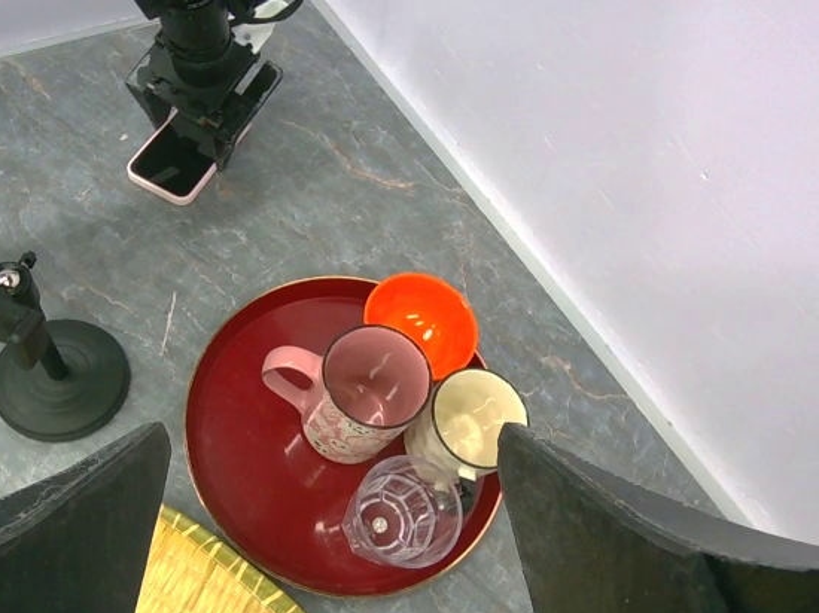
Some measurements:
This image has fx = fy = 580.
The approach-axis offset between the TCP and the red tray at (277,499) is 15.6 centimeters.
The lateral shift required before the jaws line up with the red tray is 5.1 centimeters left.
The arm's lateral step to align the jaws with the phone stand at (63,400) is 23.1 centimeters left.
The forward offset of the phone stand at (63,400) from the gripper's fingertips along the tool axis is 21.2 centimeters.
